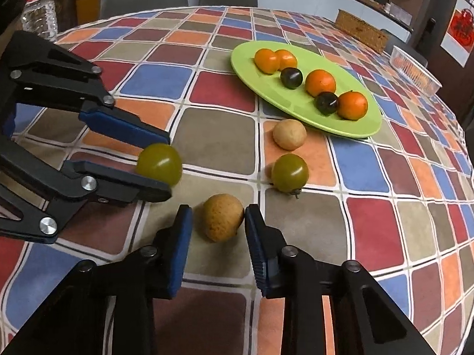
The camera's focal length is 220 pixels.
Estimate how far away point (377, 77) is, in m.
0.407
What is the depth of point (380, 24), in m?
1.189
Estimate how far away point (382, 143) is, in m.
0.221
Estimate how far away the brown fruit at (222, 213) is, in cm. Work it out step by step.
True span ≈ 2.7 cm
Edges: (222, 193), (222, 242)
Apparent span = 242 − 193 = 49 px
Depth = focal length × true span ÷ apparent span = 220 × 2.7 ÷ 49 = 12.1 cm
